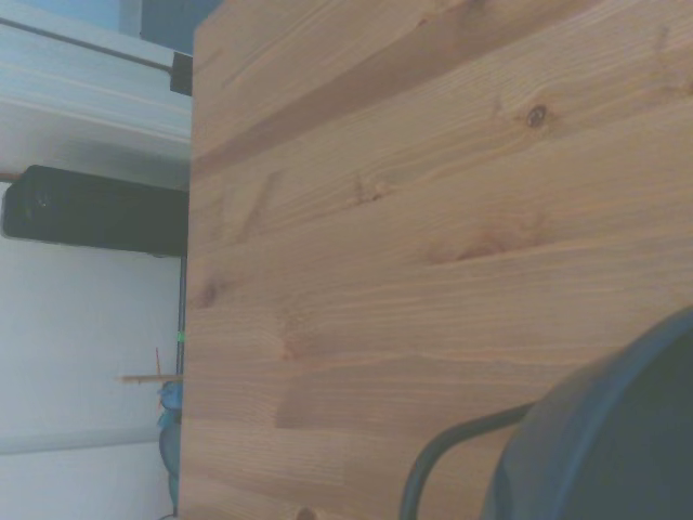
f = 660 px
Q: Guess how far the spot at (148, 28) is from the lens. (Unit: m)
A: 3.11 m
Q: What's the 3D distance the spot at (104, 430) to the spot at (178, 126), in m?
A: 1.00 m
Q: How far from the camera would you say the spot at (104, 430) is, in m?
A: 2.11 m
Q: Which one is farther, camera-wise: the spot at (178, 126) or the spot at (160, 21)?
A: the spot at (160, 21)
